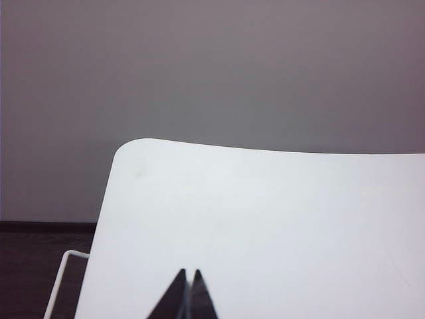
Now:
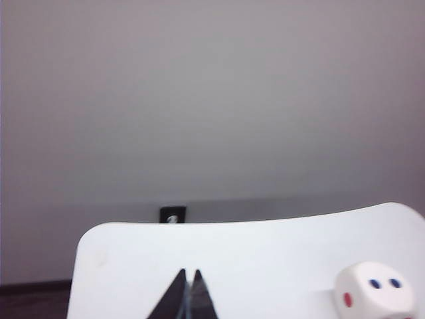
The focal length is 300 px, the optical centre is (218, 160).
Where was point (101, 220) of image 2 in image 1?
hidden
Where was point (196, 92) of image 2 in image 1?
[253, 9]
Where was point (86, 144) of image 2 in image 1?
[128, 69]
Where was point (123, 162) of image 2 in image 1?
[166, 94]
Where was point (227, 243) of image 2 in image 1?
[285, 169]
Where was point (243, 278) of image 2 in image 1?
[305, 204]
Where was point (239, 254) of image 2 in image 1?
[299, 181]
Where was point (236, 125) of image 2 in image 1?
[294, 56]
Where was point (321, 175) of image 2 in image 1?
[387, 128]
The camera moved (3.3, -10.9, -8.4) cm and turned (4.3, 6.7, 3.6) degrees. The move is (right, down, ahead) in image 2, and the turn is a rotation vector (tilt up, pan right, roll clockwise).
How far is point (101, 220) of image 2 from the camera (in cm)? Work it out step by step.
Same point in image 1: hidden, so can't triangulate
Depth: about 97.8 cm
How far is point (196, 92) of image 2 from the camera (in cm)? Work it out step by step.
Same point in image 1: (253, 9)
Lens distortion: small
Corrected for the turn = (253, 9) rotated by (-4.3, -6.7, -3.6) degrees = (209, 36)
Disparity in y = 36 - 92 = -56 px
Pixels from centre = 36 - 160 = -124 px
Depth = (focal length * move down - pixels from centre * move ahead) / disparity = (300 * (-10.9) - (-124) * (-8.4)) / (-56) = (-3270 - 1041.6) / (-56) = -4311.6 / (-56) = 77.0 cm
